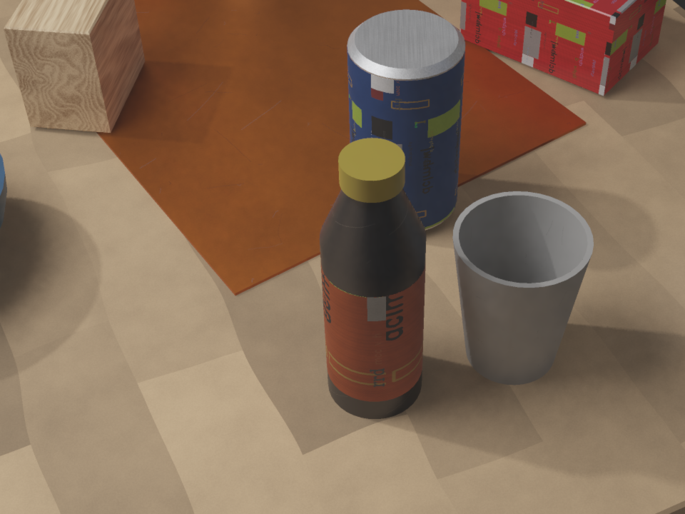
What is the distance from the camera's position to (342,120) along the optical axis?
31.06 inches

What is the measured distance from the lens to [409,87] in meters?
0.62

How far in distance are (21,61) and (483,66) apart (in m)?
0.32

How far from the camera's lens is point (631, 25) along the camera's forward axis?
783 millimetres

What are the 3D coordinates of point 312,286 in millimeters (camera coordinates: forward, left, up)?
(680, 17, -17)

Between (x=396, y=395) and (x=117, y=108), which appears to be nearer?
(x=396, y=395)

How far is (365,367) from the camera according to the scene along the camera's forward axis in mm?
580

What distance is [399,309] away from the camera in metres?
0.55

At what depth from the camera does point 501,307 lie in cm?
57.1

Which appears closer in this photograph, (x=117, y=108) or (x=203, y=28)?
(x=117, y=108)

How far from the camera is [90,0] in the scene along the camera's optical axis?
75.6cm

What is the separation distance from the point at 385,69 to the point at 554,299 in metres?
0.16

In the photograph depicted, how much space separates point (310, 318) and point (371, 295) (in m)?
0.12

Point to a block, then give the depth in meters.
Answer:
[75, 61], 0.746 meters

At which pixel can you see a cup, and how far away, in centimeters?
(518, 252), 62.5 centimeters

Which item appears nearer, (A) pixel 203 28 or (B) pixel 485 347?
(B) pixel 485 347

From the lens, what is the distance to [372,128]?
0.65m

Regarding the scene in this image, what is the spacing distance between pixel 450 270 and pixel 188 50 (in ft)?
0.96

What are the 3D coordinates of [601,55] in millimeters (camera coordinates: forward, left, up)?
(779, -175, 136)
